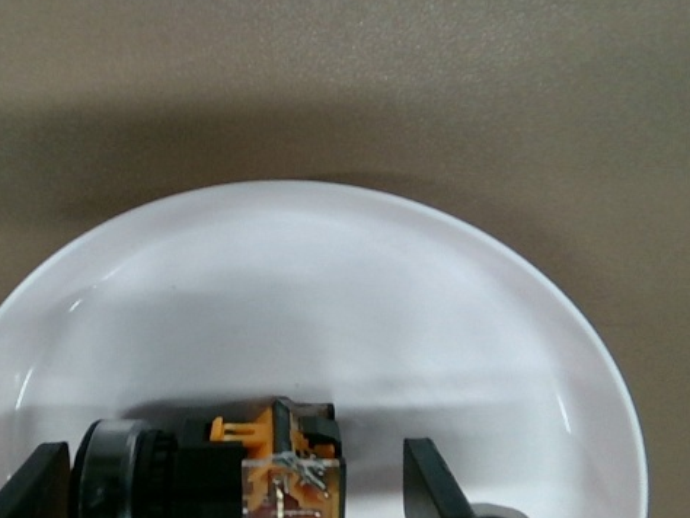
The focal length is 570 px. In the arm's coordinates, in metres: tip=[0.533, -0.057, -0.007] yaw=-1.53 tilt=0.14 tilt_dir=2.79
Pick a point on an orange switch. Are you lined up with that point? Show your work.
Orange switch: at (220, 505)
Going straight down, the gripper lands at: (236, 450)
Offset right in the picture ~ -0.002 m
Offset up in the picture ~ 0.003 m
Picture right, in the arm's axes = (cos(yaw), sin(yaw)) = (cos(-1.53), sin(-1.53)) = (0.041, -0.999)
Picture up, in the arm's axes = (-sin(yaw), cos(yaw)) = (0.999, 0.041)
Move = offset right * picture right + offset up * picture up = -0.002 * (0.041, -0.999) + 0.003 * (0.999, 0.041) = (0.003, 0.002) m
Goal = tip + move = (0.533, -0.057) + (0.003, 0.002) = (0.536, -0.055) m
Length of the move = sqrt(0.003**2 + 0.002**2) = 0.004 m
Lined up (within 0.02 m)? 0.004 < 0.02, so yes
